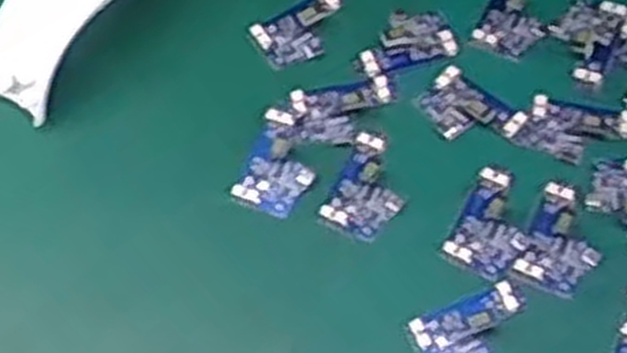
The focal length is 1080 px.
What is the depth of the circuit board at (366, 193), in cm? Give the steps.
Edge pixels: (385, 137), (337, 229)
Real span ≈ 5.3 cm
Apparent span = sqrt((385 - 337)^2 + (229 - 137)^2) = 104 px
Depth = focal length * real span / apparent span = 1080 * 5.3 / 104 = 55.0 cm
